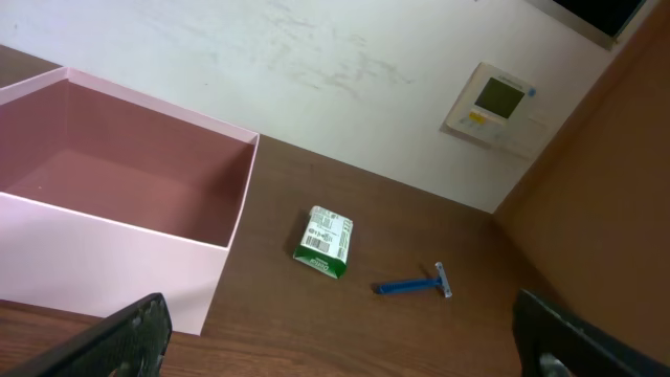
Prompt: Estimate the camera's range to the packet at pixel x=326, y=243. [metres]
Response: The camera is 0.371 metres from the packet at pixel x=326, y=243.

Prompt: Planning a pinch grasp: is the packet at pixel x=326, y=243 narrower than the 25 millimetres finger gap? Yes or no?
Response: No

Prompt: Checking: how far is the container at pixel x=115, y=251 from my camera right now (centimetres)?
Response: 20.9 centimetres from the camera.

